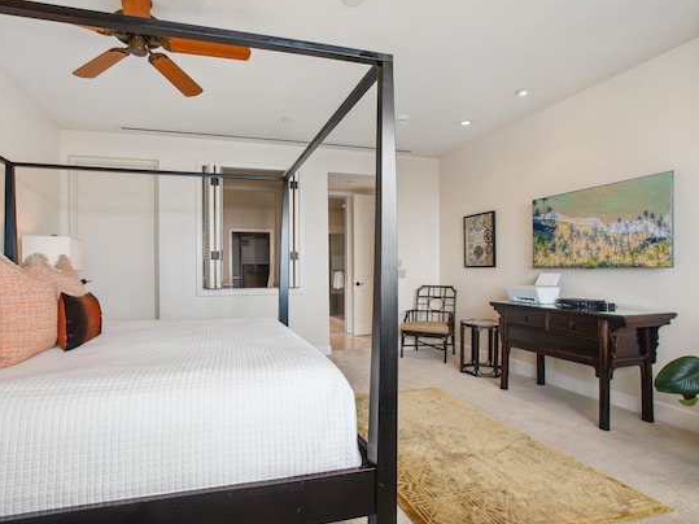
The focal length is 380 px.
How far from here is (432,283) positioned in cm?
527

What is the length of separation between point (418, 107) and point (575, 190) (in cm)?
155

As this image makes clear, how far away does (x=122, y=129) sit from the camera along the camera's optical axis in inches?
152

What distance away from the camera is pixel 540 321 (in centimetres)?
316

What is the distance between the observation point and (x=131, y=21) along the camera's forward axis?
111 centimetres

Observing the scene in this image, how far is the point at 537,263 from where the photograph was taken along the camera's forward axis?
12.3 feet

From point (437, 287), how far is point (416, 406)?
235 centimetres

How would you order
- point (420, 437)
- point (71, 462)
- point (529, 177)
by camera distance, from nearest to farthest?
point (71, 462) → point (420, 437) → point (529, 177)

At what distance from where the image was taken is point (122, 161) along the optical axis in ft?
13.2

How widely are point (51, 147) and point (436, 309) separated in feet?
15.5

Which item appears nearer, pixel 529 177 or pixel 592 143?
pixel 592 143

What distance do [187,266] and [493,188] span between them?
3.51 meters

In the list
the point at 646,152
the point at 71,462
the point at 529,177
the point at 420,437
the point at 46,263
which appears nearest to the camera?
the point at 71,462

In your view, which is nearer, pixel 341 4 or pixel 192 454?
pixel 192 454

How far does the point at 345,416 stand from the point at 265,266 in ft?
18.8

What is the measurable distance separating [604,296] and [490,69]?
201cm

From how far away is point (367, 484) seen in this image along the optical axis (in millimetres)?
1292

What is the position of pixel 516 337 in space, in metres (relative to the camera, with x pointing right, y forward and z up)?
(1.44, 3.40, -0.66)

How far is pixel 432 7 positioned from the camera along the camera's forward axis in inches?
86.9

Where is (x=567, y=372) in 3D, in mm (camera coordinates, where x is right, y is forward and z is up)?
(1916, 3496, -981)

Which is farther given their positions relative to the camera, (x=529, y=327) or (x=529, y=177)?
(x=529, y=177)

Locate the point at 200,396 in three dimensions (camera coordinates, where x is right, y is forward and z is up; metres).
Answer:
(-0.47, 1.17, -0.42)

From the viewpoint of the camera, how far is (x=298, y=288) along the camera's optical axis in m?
4.57
